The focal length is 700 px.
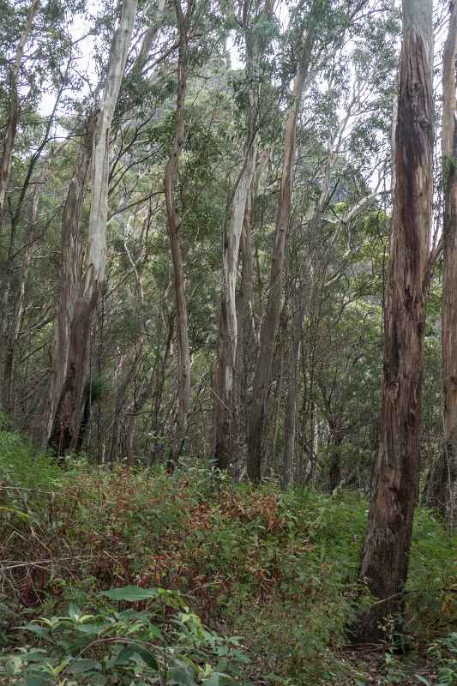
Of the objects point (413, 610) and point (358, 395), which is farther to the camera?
point (358, 395)

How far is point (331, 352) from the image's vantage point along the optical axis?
20.0 m

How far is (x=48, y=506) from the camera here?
5.43m

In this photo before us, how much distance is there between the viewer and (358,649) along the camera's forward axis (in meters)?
5.32

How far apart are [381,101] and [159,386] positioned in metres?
9.49

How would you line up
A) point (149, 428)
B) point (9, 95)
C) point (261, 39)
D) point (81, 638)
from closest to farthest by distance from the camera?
point (81, 638)
point (261, 39)
point (9, 95)
point (149, 428)

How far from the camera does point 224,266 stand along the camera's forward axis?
12.5 meters

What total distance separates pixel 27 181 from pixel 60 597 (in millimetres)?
15396

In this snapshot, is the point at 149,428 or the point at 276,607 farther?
the point at 149,428

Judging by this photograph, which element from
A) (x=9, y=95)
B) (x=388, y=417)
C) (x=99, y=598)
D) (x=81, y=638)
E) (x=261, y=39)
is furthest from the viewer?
(x=9, y=95)

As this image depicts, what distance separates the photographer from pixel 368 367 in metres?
19.4

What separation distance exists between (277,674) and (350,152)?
1625cm

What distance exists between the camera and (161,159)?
682 inches

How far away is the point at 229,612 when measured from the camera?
479 centimetres

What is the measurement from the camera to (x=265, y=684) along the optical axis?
4184mm

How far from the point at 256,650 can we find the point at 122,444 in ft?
67.0

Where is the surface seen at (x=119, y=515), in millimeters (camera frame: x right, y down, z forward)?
(-897, 1423, 5801)

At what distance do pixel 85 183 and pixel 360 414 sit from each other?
9.60m

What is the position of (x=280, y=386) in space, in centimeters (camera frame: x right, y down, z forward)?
(116, 96, 1559)

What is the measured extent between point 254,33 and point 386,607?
10766 millimetres

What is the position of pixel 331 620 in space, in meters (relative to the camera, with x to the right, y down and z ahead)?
(0.65, 1.76, 4.47)

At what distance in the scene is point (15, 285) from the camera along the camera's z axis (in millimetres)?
21469

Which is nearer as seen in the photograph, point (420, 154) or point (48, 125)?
point (420, 154)
